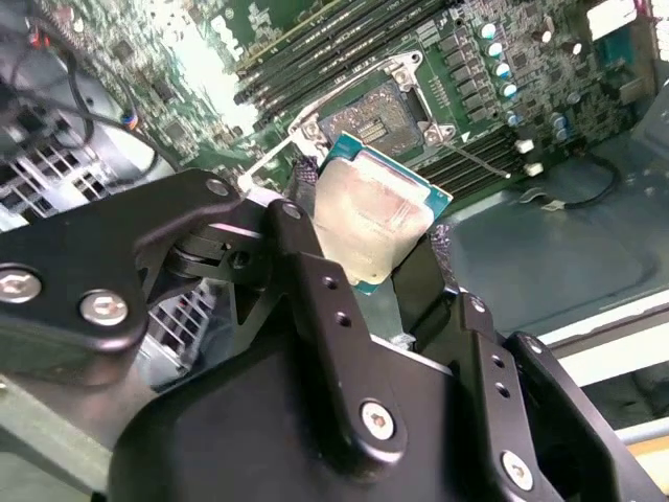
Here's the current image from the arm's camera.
**What's the distance to the cpu at pixel x=376, y=223 from the camera position?**
around 14.5 centimetres

**Which sits further from the lens, the point at x=409, y=59 or the point at x=301, y=405?**
the point at x=409, y=59

**Let me check the distance from the point at x=301, y=405 to the cpu at pixel x=376, y=223.**
around 8.7 centimetres

**Please compare the point at x=640, y=245 and the point at x=606, y=75 and say which is nearer to the camera.**
the point at x=640, y=245

**Give me the range from the camera to the point at x=180, y=365.**
around 32.1 centimetres

**Find the depth of the point at x=564, y=146.**
around 29.7 centimetres

**Are the camera and the point at x=535, y=240 separated by more than 50 centimetres? Return a boolean.**
false

**what is distance between the point at x=409, y=59 and the point at x=564, y=146**
around 13.1 centimetres

